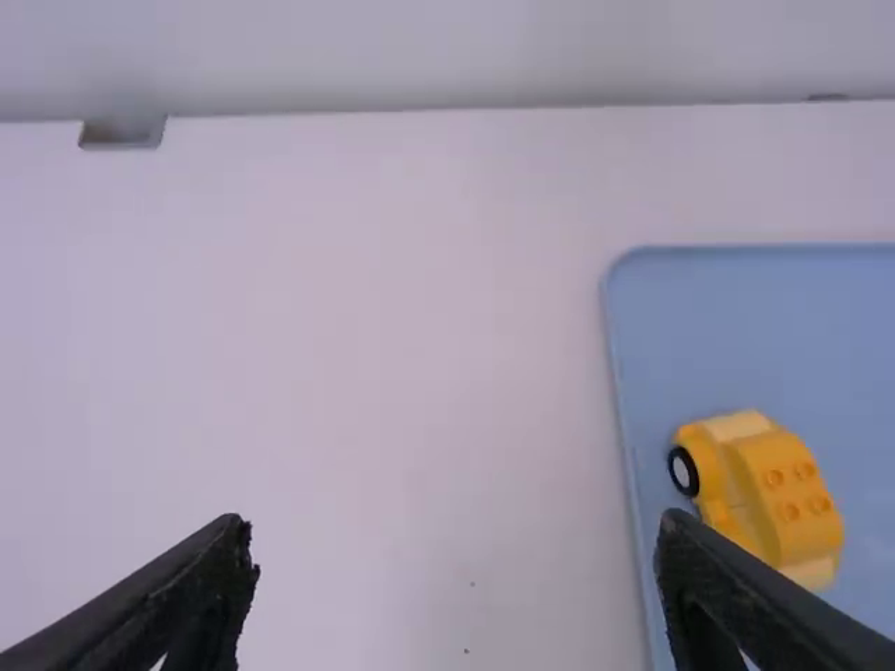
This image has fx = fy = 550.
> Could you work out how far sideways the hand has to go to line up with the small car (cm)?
It comes to 14.6 cm right.
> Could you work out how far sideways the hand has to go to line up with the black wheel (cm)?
It comes to 13.0 cm right.
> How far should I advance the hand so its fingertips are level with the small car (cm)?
Estimated 14.7 cm.
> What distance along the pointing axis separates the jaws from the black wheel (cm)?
Approximately 17.4 cm.
